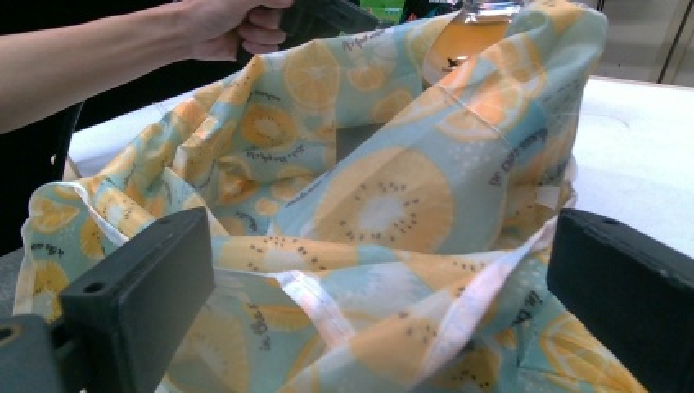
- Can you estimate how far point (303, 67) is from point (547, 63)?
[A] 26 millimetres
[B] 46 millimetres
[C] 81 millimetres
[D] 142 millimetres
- [D] 142 millimetres
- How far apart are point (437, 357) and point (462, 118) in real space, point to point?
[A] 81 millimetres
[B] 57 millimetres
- [A] 81 millimetres
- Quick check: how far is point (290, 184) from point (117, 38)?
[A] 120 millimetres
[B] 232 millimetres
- [B] 232 millimetres
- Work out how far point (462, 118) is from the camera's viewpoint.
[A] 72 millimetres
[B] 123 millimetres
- [B] 123 millimetres
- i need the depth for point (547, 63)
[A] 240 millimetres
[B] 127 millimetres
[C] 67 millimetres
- [B] 127 millimetres
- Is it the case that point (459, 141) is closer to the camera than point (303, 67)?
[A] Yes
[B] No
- [A] Yes
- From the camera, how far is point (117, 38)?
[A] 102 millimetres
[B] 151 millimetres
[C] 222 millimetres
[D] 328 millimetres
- [D] 328 millimetres
